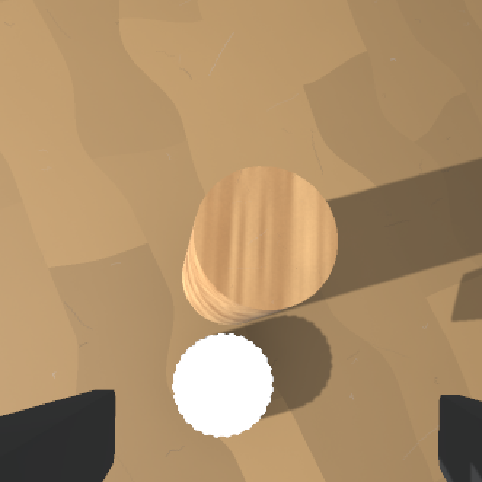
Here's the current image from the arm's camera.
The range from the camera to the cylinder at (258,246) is 135 mm.
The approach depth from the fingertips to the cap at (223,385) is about 65 mm.
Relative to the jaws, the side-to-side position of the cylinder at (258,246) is 5 mm left.
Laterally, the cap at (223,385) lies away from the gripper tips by 20 mm left.
